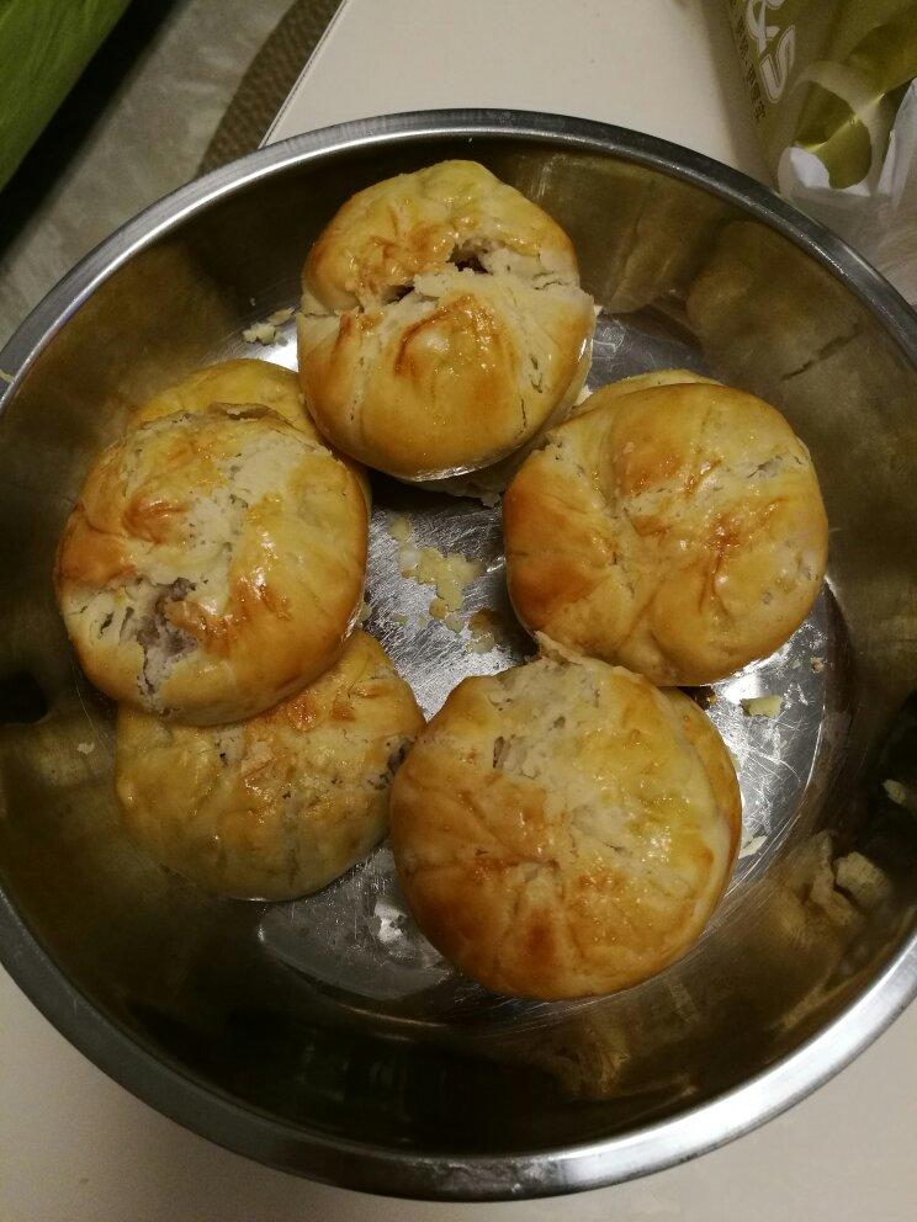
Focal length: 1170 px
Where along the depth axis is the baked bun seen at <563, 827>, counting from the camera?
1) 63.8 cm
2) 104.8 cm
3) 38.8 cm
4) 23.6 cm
4)
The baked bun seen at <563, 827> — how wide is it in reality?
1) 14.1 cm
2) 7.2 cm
2)
